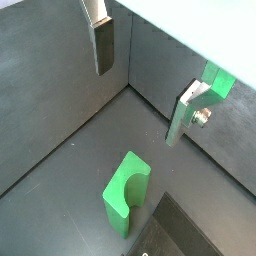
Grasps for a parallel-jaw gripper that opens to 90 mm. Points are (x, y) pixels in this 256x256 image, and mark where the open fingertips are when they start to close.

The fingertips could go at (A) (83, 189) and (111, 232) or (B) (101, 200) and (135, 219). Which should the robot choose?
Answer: B

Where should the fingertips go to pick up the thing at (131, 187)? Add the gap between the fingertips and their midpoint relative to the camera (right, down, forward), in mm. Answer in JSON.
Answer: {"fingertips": [[106, 183], [151, 199]], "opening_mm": 65, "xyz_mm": [5, 65, 220]}

